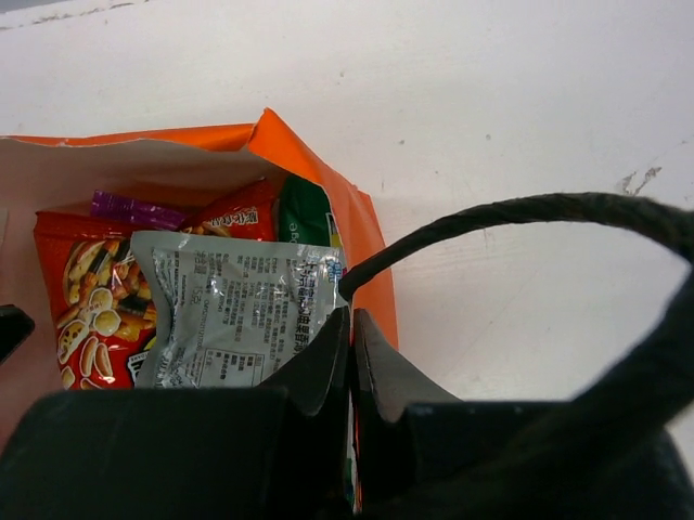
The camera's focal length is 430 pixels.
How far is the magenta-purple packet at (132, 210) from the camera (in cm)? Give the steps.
True span ≈ 4.1 cm
Edges: (91, 202), (183, 220)
Span in the image = sqrt((183 - 91)^2 + (220 - 202)^2) = 94 px
Distance from the camera = focal length * true span / span in the image = 430 * 4.1 / 94 = 18.8 cm
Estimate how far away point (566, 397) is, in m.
0.36
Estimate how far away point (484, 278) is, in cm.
37.0
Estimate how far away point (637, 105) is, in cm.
36.6
